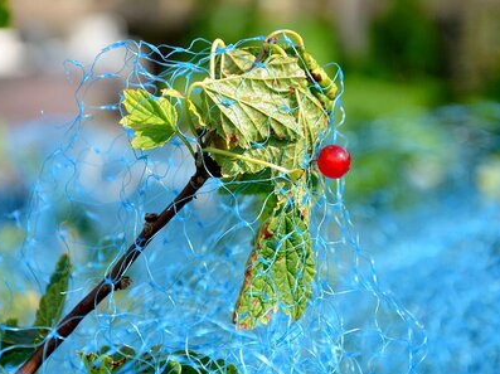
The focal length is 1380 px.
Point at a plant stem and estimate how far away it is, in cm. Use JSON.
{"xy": [247, 159], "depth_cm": 35.7}
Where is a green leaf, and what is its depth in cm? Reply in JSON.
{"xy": [277, 270], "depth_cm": 36.9}
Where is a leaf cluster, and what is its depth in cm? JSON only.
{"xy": [255, 151], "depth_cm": 36.2}
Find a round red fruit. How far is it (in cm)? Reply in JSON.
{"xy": [334, 161], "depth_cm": 37.1}
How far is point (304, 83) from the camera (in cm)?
36.8
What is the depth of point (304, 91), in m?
0.37
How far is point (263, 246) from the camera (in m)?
0.37
